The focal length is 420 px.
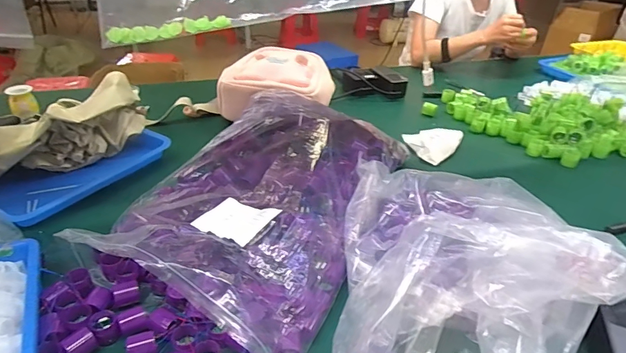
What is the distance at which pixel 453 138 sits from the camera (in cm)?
91.2

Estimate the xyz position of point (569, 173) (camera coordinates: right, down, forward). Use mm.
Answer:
(521, -5, 887)

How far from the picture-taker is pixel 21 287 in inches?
18.33

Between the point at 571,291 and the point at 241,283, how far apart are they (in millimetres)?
348

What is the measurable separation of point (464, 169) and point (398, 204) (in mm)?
394

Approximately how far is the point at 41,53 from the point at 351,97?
2.01m

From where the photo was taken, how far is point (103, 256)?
551 millimetres

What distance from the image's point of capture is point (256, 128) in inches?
28.04

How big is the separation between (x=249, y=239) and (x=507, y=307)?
293 mm

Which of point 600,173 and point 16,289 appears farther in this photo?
point 600,173

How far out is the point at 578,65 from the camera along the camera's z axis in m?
1.32

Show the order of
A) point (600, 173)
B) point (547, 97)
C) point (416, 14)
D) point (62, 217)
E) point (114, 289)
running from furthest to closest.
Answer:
point (416, 14) > point (547, 97) > point (600, 173) > point (62, 217) > point (114, 289)

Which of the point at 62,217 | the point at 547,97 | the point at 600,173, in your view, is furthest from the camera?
the point at 547,97

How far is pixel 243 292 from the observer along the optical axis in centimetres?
45.1

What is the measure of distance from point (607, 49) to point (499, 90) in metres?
0.36

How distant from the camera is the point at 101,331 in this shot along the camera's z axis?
46.3 centimetres

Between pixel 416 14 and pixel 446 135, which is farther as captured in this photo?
pixel 416 14

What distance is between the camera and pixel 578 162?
0.90 metres

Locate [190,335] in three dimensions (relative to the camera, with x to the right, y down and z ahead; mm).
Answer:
(-140, 181, 469)

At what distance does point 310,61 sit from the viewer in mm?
1036

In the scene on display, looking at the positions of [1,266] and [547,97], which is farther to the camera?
[547,97]

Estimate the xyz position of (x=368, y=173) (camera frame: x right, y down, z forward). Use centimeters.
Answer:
(8.4, -0.5, 64.3)

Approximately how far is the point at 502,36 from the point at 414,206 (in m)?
0.94
